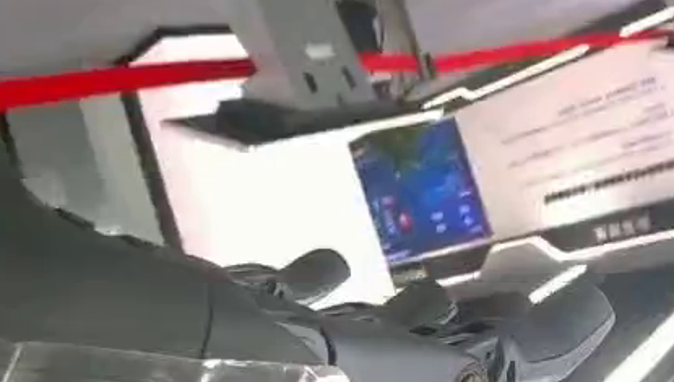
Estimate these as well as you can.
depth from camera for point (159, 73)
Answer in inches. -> Roughly 53 in.
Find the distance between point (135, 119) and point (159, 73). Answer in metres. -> Straight line: 2.64 m.
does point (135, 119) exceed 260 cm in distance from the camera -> yes
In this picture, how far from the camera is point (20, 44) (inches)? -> About 126 in from the camera.
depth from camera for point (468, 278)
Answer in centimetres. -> About 896 cm from the camera.
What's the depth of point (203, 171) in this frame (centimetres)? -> Maybe 352 cm.
